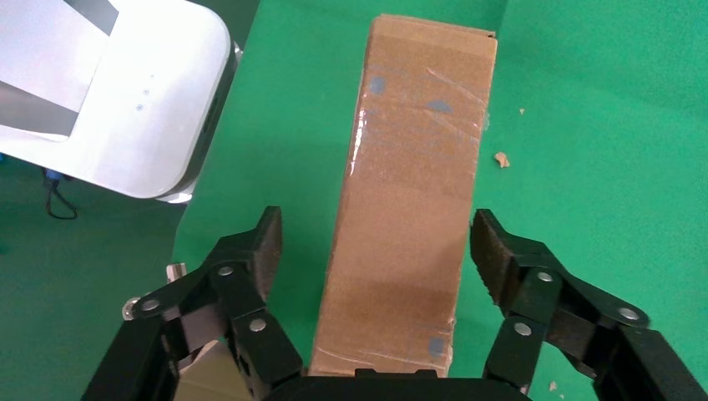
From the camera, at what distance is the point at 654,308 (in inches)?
13.84

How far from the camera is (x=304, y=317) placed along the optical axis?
14.52 inches

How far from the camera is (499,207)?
37.1 centimetres

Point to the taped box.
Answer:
[414, 201]
